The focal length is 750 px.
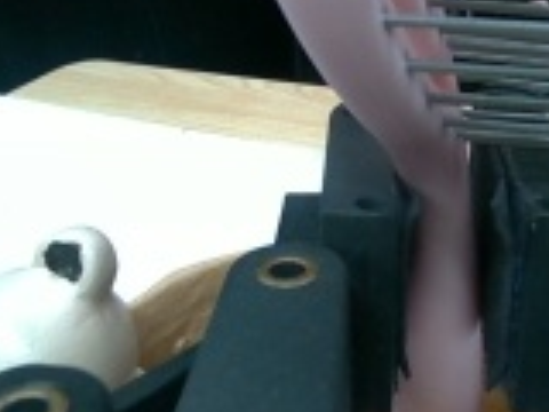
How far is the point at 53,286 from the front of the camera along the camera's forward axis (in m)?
0.10

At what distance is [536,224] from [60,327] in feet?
0.18

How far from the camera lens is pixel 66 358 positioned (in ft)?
0.30

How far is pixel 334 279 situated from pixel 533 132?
1.23 inches

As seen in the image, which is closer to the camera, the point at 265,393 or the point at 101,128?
the point at 265,393

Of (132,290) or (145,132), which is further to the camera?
(145,132)

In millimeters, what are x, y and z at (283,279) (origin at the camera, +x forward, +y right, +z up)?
(72, 1, -7)

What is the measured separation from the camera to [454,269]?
3.52 inches

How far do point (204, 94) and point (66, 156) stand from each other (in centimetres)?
10.5

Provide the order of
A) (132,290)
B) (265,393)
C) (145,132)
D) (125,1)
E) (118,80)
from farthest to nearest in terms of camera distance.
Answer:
(125,1), (118,80), (145,132), (132,290), (265,393)

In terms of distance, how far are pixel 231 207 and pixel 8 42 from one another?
3.607ft

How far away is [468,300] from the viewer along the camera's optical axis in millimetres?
90

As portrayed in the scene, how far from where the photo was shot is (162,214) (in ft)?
1.00

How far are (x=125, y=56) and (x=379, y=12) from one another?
54.85 inches

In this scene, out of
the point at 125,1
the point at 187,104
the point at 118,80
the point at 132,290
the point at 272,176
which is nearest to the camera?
the point at 132,290

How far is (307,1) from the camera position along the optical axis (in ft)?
0.24

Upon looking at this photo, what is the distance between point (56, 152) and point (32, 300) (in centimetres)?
28.9

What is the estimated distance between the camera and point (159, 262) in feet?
0.91

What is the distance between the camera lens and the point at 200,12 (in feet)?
4.65

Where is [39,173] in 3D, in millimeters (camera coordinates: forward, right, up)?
(355, -105, 16)

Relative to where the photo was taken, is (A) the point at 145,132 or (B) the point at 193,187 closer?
(B) the point at 193,187

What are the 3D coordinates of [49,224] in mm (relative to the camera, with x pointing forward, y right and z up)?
(313, -88, -7)

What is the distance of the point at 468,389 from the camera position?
8.8 cm
